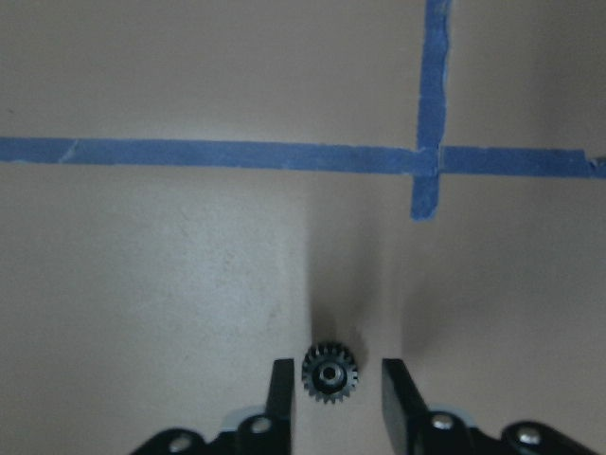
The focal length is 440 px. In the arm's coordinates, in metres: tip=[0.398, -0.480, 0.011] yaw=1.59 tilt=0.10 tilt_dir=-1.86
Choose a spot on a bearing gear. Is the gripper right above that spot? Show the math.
Bearing gear: pixel (329, 376)
Where the gripper would land: (338, 372)
Gap right in the image ~ -0.004 m
Gap up in the image ~ -0.002 m
Image right, in the arm's axes = (cos(yaw), sin(yaw)) = (cos(1.59), sin(1.59)) = (-0.019, 1.000)
Image up, in the arm's axes = (-sin(yaw), cos(yaw)) = (-1.000, -0.019)
Move = gap right * image right + gap up * image up = -0.004 * (-0.019, 1.000) + (-0.002) * (-1.000, -0.019) = (0.002, -0.004) m
New position = tip + move = (0.398, -0.480) + (0.002, -0.004) = (0.400, -0.484) m
Length of the move = sqrt(0.002**2 + (-0.004)**2) = 0.004 m
Lined up (within 0.02 m)? 0.004 < 0.02, so yes
